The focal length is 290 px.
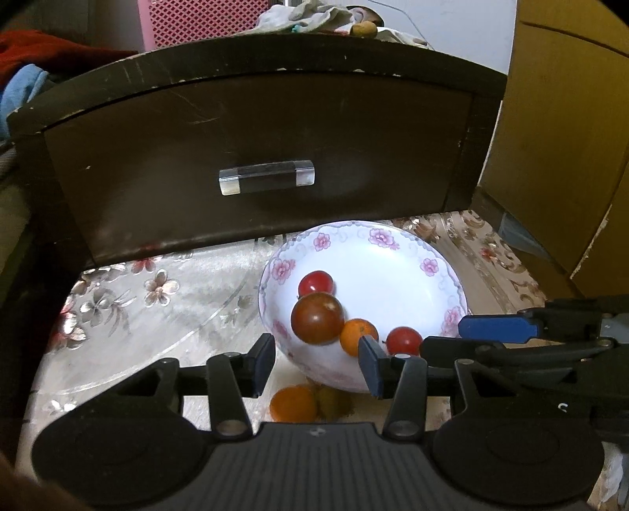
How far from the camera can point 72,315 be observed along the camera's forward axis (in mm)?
235

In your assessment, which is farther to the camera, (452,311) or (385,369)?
(452,311)

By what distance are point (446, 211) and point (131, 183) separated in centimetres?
37.2

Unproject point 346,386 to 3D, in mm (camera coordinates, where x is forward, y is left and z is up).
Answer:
(187, -20, -77)

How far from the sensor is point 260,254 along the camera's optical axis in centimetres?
30.3

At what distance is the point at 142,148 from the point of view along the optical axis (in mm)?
214

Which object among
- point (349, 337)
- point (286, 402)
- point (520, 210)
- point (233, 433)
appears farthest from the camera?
point (520, 210)

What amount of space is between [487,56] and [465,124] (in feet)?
1.969

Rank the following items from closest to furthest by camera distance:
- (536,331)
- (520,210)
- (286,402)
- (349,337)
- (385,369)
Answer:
1. (385,369)
2. (536,331)
3. (286,402)
4. (349,337)
5. (520,210)

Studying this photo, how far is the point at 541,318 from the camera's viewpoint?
144 millimetres

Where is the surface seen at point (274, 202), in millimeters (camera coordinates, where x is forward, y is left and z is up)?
(294, 43, 72)

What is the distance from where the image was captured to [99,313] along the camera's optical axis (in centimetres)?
24.3

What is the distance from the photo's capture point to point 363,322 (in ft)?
0.733

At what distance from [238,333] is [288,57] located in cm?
24.0

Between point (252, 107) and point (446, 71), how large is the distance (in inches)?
7.53

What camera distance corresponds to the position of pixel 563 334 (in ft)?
0.424

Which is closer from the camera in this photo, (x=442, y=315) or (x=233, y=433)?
(x=233, y=433)

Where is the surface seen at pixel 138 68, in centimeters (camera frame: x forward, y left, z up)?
(16.1, 14.4, 16.5)

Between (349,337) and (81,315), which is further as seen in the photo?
(81,315)

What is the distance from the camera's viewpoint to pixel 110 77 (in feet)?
0.510

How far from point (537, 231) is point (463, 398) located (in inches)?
31.88

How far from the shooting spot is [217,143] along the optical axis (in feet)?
0.768

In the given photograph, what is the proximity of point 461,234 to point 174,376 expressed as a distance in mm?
358
